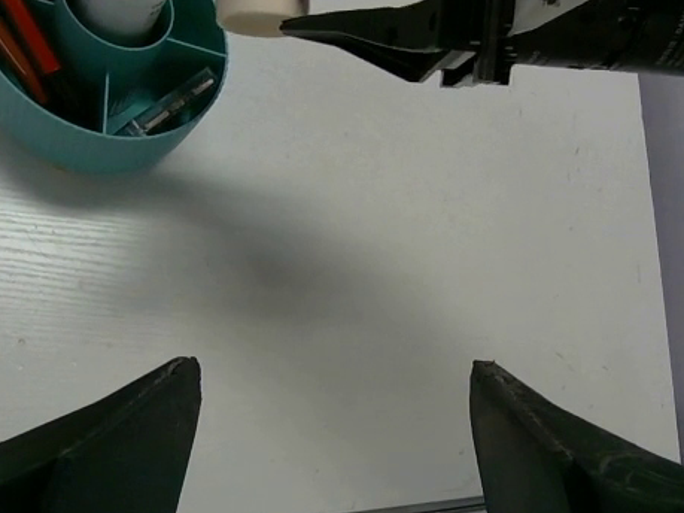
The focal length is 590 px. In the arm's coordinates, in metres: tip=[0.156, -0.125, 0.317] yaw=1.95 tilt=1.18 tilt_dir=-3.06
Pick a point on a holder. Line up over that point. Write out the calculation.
Holder: pixel (119, 79)
Where the gripper would land: (86, 401)
Error right in the image ≈ -0.015 m (measured in the arm's xy plane; from this camera angle, the point appears right of the landing spot)
Error up in the image ≈ 0.190 m
Image right, in the arm's axes = (cos(yaw), sin(yaw)) = (cos(1.95), sin(1.95)) = (-0.370, 0.929)
Image up, in the arm's axes = (-sin(yaw), cos(yaw)) = (-0.929, -0.370)
Move = error right × image right + error up × image up = -0.015 × (-0.370, 0.929) + 0.190 × (-0.929, -0.370) = (-0.171, -0.084) m
New position = tip + move = (0.156, -0.125) + (-0.171, -0.084) = (-0.015, -0.209) m
Distance to move = √((-0.171)² + (-0.084)²) = 0.191 m
Lined up to begin with (within 0.02 m)? 0.191 ≥ 0.02, so no
